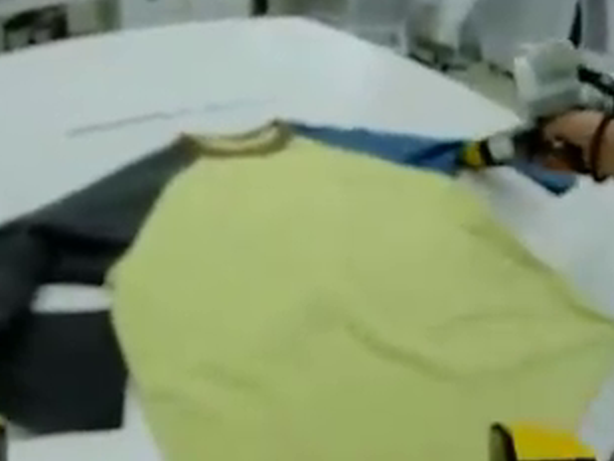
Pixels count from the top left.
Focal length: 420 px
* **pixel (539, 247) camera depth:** 38 cm
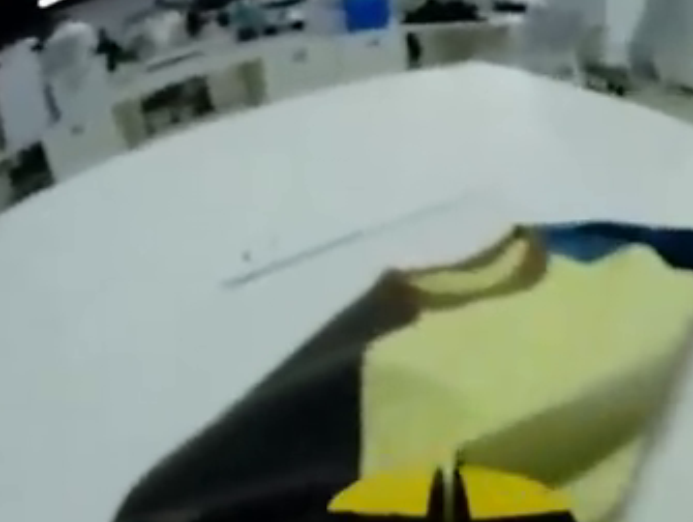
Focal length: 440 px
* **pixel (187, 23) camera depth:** 482 cm
